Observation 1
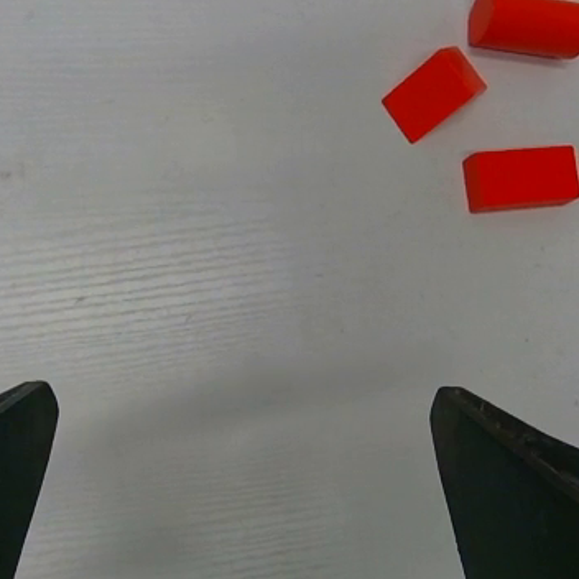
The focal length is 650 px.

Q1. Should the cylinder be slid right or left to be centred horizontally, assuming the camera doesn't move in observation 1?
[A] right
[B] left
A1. [B] left

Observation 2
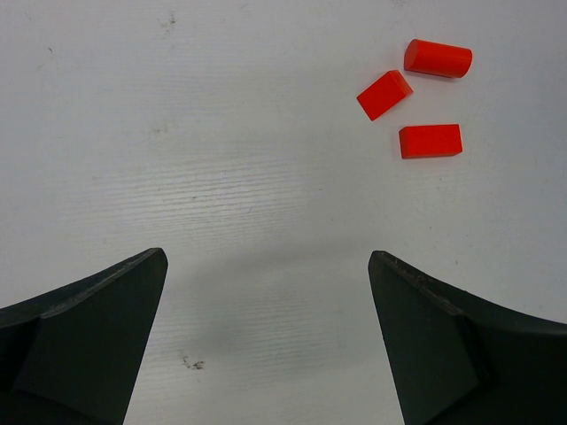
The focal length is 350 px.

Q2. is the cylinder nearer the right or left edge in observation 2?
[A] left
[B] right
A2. [B] right

